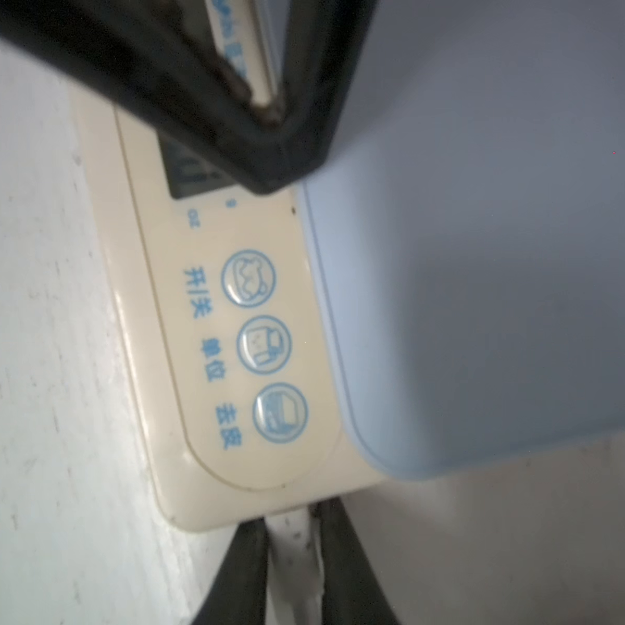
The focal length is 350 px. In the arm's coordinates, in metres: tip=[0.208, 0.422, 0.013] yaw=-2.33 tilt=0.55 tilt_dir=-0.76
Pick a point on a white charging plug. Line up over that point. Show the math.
White charging plug: pixel (294, 546)
Where the gripper would land: (290, 510)
Offset right in the image ≈ 0.002 m
Offset up in the image ≈ -0.009 m
Image right, in the arm's axes = (cos(yaw), sin(yaw)) = (cos(-2.33), sin(-2.33)) = (-0.688, -0.725)
Image up, in the arm's axes = (-sin(yaw), cos(yaw)) = (0.725, -0.688)
Move = offset right × image right + offset up × image up = 0.002 × (-0.688, -0.725) + (-0.009) × (0.725, -0.688) = (-0.008, 0.005) m
New position = tip + move = (0.208, 0.422) + (-0.008, 0.005) = (0.200, 0.427) m
Distance to move = √((-0.008)² + 0.005²) = 0.009 m
Lined up to begin with (within 0.02 m)? 0.009 < 0.02, so yes
